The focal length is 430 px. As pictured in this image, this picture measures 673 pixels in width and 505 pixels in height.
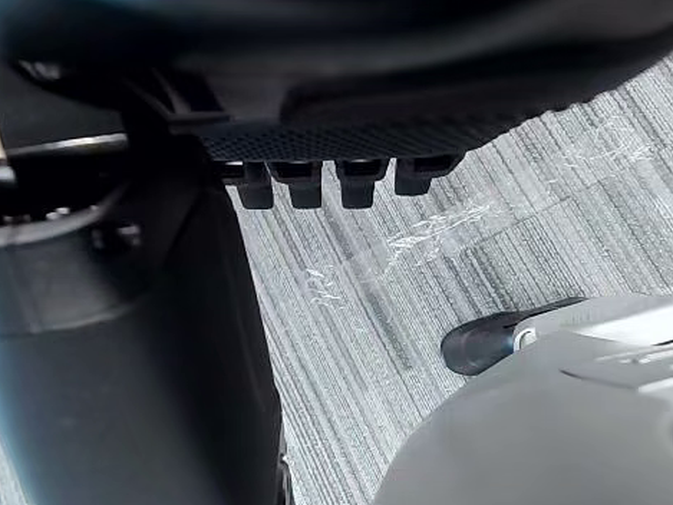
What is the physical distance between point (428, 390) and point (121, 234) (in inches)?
23.42

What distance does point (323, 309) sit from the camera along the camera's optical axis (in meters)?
0.633

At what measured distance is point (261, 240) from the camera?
0.665 m

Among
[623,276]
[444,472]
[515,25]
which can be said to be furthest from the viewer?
[623,276]

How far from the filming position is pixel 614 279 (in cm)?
54.7

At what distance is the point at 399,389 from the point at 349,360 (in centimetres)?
7.9

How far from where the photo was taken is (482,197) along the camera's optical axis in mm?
592

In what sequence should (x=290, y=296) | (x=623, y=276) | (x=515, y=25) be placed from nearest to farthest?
(x=515, y=25) < (x=623, y=276) < (x=290, y=296)

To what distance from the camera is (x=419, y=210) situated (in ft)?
2.003

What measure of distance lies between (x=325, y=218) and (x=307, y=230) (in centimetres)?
3.1

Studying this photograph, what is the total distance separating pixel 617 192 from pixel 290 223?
0.431 meters

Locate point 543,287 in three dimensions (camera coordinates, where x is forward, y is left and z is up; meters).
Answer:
(0.566, -0.264, -0.045)

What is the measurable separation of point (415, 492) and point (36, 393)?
0.081 m

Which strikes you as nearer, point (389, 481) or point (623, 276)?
point (389, 481)

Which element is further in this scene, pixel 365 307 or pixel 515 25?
pixel 365 307

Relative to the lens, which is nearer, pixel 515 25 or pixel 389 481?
pixel 515 25

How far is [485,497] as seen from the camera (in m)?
0.089

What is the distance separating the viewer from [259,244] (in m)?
0.666

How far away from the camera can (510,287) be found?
57.5cm

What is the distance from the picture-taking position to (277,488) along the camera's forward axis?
0.074 meters

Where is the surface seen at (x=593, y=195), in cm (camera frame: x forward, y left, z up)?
(55.9, -32.2, 7.1)

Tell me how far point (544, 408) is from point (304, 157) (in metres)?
0.083

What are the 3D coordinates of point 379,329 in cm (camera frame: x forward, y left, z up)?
(61.1, -6.1, -10.8)
